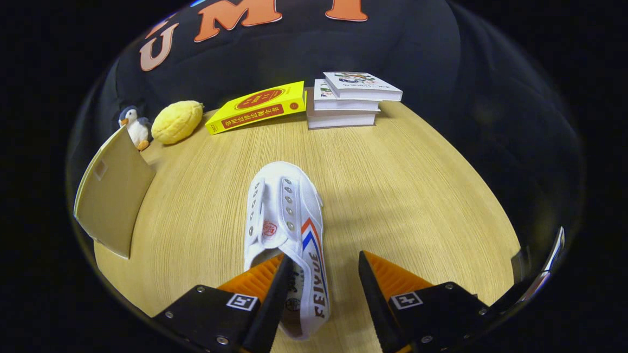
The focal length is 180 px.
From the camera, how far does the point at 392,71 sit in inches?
21.89

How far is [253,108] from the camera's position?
0.372m

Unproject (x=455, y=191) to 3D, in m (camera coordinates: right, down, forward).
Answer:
(0.223, 0.024, 0.215)

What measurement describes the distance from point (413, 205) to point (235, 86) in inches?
29.41

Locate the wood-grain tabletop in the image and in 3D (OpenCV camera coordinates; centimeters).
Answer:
[405,198], at (12.5, 3.4, 22.0)

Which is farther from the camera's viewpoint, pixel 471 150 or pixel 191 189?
pixel 471 150

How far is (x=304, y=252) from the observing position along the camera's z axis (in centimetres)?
12.9

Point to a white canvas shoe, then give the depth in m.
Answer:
[289, 235], 0.133 m

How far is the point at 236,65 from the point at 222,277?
2.456ft

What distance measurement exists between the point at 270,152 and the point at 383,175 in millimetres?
214

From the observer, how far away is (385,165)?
27.7 cm

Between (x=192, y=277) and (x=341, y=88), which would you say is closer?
(x=192, y=277)

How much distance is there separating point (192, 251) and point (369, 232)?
23.9cm

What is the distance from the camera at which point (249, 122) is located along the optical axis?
1.313ft

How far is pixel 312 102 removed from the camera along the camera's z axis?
40.4 cm

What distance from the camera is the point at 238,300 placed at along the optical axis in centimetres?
6.1

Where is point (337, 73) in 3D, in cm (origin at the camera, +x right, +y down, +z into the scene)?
(7.2, -39.2, 48.5)

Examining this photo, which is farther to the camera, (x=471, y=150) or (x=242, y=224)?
(x=471, y=150)

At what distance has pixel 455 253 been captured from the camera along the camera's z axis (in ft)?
0.472
